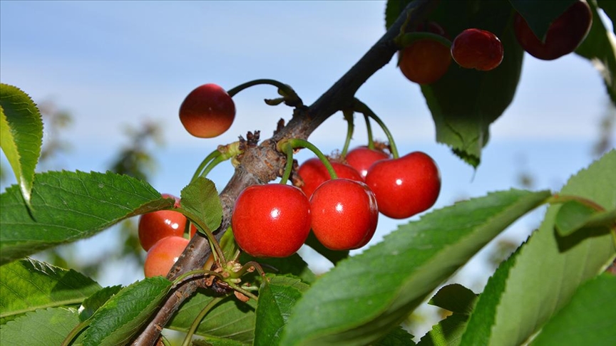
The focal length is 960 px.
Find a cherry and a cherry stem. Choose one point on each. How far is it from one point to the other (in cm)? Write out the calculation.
Cherry: at (271, 220), depth ≈ 27.7 cm
Cherry stem: at (280, 85), depth ≈ 32.1 cm
Gap in the image plane ≈ 4.3 cm
Depth gap = 32.1 - 27.7 = 4.4 cm
Total distance = sqrt(gap in the image plane^2 + depth gap^2) = sqrt(4.3^2 + 4.4^2) = 6.2 cm
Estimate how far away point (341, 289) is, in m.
0.21
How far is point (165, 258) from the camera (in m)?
0.30
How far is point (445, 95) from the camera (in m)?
0.39
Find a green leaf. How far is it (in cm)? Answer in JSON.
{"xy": [203, 201], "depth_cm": 28.1}
